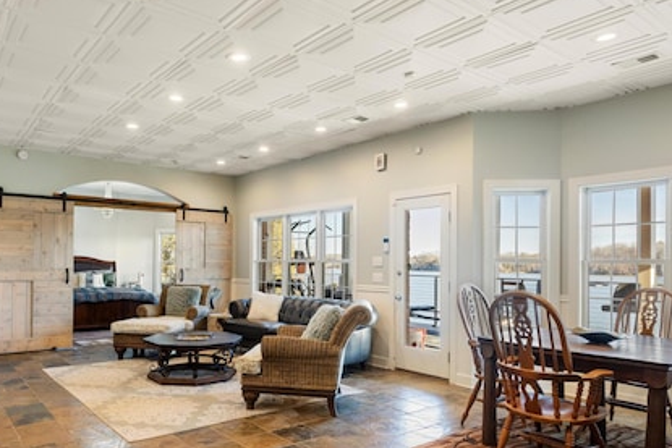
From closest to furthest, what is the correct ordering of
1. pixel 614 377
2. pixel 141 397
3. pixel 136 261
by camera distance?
pixel 614 377, pixel 141 397, pixel 136 261

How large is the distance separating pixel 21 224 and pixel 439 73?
5.79 meters

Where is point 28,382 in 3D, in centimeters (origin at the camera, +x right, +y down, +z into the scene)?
(-321, 165, 489)

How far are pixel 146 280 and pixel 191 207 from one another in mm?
4281

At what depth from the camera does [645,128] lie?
4963 millimetres

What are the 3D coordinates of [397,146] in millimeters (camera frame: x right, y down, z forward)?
(724, -937, 6371)

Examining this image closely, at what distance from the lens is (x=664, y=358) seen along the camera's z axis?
2.99 m

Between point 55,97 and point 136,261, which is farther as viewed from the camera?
point 136,261

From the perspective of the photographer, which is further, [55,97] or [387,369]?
[387,369]

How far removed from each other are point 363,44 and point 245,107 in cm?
183

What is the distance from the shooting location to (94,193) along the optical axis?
10611 millimetres

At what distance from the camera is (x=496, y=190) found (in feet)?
18.3

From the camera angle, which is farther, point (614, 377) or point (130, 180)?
point (130, 180)

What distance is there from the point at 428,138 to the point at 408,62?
1.93 metres

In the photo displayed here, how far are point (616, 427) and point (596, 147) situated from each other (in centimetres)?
263

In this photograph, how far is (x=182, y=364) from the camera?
5587 millimetres

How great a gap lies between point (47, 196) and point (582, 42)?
6.66 metres

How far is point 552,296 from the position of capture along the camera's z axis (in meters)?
5.39

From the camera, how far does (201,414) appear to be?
403 centimetres

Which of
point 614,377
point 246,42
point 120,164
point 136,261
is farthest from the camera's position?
point 136,261

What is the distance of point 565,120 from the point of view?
5.52 meters

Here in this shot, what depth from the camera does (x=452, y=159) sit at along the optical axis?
228 inches

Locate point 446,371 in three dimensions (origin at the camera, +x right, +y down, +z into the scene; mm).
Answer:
(1192, 1634, 5623)
